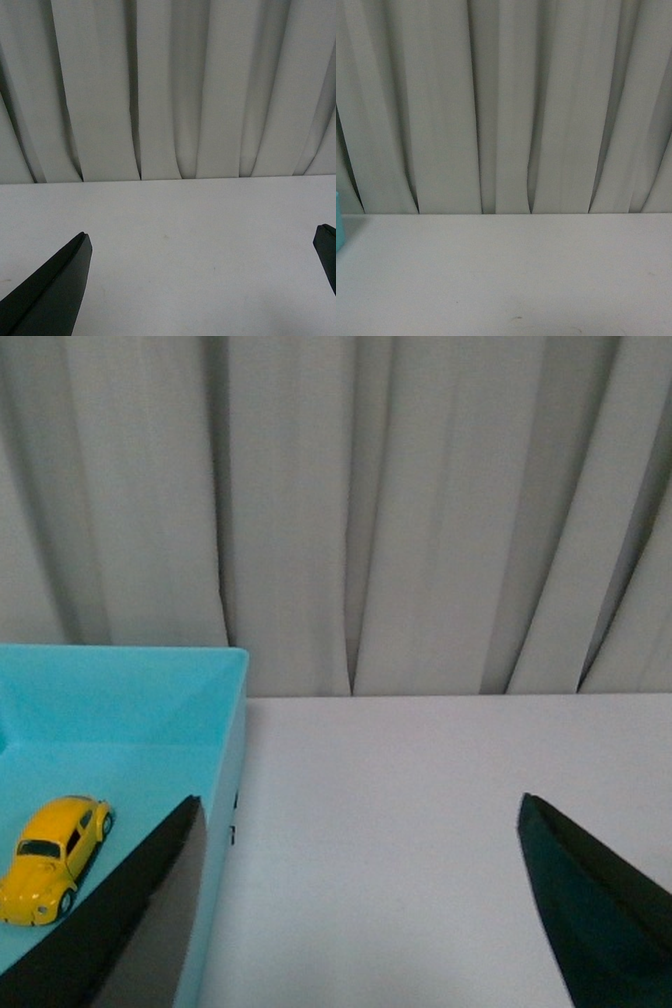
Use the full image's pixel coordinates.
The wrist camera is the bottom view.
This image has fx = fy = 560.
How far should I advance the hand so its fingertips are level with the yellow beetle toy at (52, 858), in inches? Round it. 7in
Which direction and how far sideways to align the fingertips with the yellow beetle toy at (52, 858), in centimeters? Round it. 17cm left
